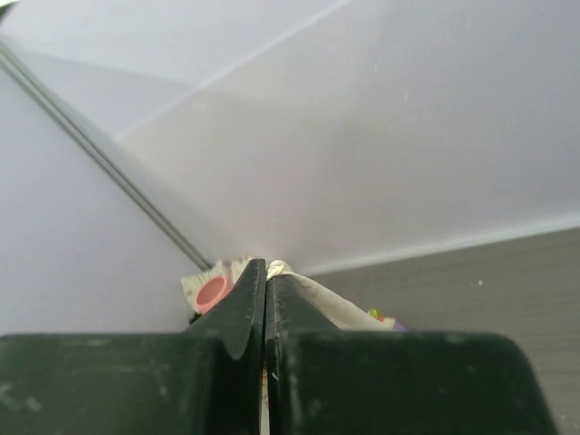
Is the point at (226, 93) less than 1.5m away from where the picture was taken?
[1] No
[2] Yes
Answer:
2
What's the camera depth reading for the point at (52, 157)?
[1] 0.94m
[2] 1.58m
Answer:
1
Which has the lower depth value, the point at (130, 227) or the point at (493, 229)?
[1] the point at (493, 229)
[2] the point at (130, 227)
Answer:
1
